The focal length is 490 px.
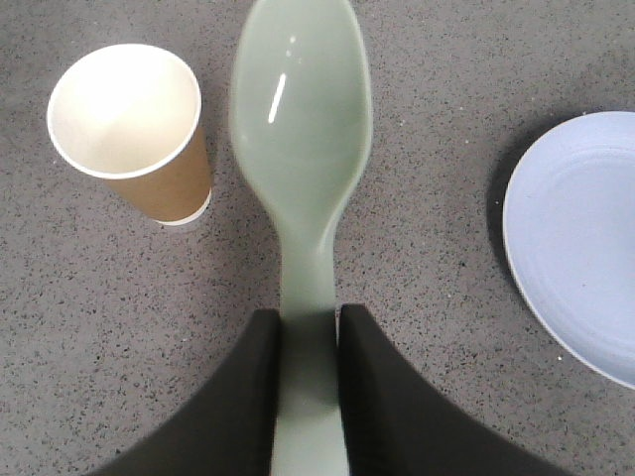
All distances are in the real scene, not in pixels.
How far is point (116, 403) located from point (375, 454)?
0.323m

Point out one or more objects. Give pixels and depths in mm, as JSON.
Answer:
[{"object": "cup", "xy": [134, 134], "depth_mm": 347}, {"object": "plate", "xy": [585, 249], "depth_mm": 381}, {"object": "mint-green spoon", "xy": [303, 130], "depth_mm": 149}]

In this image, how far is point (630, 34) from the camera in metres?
0.477

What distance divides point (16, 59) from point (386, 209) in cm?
36.3

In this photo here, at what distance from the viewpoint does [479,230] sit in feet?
1.309

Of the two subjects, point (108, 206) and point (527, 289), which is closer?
point (527, 289)

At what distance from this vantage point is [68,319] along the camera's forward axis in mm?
367

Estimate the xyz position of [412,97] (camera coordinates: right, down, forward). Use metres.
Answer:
(0.094, -0.106, 0.440)

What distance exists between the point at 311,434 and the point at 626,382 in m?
0.329

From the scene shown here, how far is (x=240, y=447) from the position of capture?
0.064m

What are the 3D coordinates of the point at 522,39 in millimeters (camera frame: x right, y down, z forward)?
(204, -168, 468)

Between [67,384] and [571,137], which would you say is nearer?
[67,384]

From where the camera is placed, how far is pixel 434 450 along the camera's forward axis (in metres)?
0.063

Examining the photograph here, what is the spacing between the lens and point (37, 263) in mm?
382

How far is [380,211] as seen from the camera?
40.1 cm

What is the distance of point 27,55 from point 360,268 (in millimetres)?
361

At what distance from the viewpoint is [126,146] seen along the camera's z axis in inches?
13.72

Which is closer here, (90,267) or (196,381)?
(196,381)
